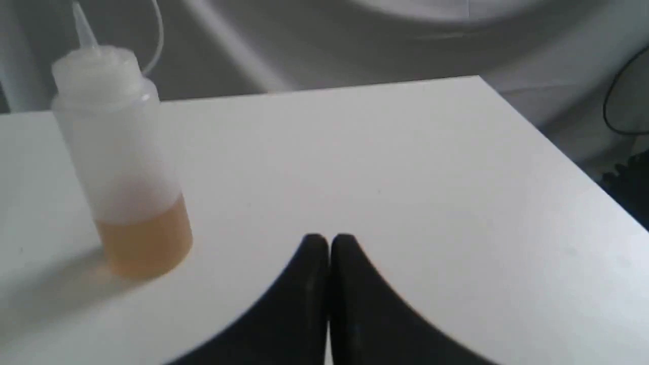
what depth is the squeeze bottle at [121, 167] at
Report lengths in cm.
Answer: Roughly 29.1 centimetres from the viewpoint.
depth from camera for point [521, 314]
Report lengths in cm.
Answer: Around 31.0 centimetres.
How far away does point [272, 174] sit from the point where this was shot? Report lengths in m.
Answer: Roughly 0.459 metres from the viewpoint.
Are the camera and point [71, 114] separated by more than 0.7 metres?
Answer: no
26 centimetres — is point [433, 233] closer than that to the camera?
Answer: no
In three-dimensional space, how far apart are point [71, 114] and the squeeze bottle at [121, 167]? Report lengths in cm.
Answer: Looks like 4.3 centimetres.
